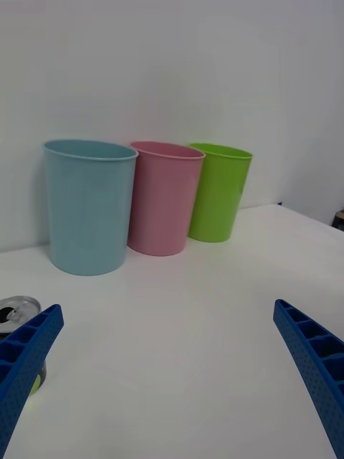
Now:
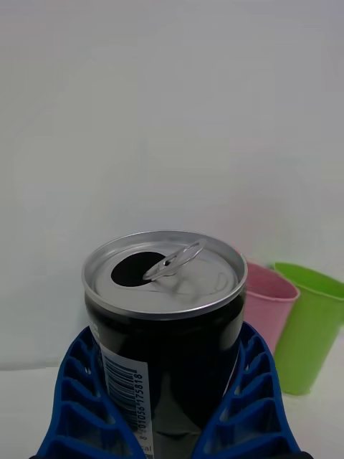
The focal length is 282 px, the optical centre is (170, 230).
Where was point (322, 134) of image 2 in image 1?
[215, 13]
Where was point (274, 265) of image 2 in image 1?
[190, 144]
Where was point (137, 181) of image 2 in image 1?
[49, 71]
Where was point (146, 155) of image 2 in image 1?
[51, 43]
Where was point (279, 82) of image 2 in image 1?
out of view
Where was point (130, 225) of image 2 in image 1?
[52, 115]
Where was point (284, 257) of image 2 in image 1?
[199, 137]
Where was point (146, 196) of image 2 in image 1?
[61, 86]
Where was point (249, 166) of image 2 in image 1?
[151, 49]
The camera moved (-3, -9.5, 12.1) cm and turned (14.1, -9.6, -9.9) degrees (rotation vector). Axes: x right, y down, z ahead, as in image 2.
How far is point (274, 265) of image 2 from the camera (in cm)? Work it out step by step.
Same point in image 1: (190, 144)
Lens distortion: small
With the camera's turn undone = (190, 144) rotated by (-14.1, 9.6, 9.9) degrees = (245, 223)
Parallax in y = 223 - 265 = -42 px
Pixels from centre = 223 - 230 = -7 px
Depth = (focal length × move down - pixels from centre × move ahead) / parallax = (282 × (-9.5) - (-7) × 12.1) / (-42) = (-2679 - (-84.7)) / (-42) = -2594.3 / (-42) = 61.8 cm
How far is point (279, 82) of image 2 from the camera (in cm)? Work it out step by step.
Same point in image 1: out of view, so can't triangulate
Depth ≈ 49.7 cm
